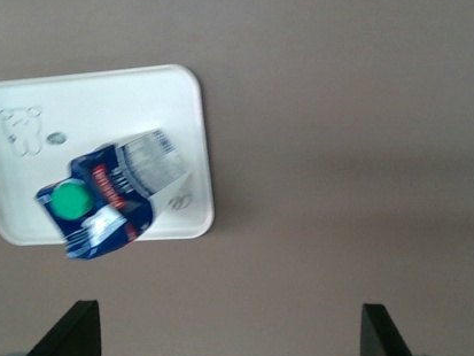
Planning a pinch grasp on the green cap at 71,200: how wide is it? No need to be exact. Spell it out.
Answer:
four centimetres
